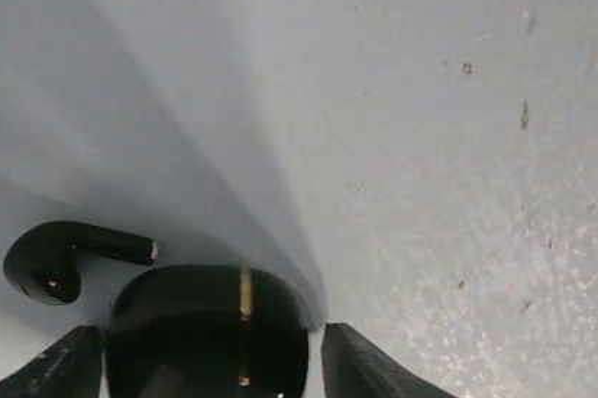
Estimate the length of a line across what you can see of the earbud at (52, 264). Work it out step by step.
Real size ≈ 2.6 cm
Opposite edges: (12, 284), (122, 232)
Size in pixels = √((122 - 12)² + (284 - 232)²) = 122 px
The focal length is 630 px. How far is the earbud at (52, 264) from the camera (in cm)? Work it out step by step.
Distance = focal length · real size / size in pixels = 630 · 2.6 / 122 = 13.4 cm
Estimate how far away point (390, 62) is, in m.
0.122
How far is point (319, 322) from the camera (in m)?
0.155
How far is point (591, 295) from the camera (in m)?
0.156
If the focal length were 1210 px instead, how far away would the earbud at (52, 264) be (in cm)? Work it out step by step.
Distance = focal length · real size / size in pixels = 1210 · 2.6 / 122 = 25.8 cm
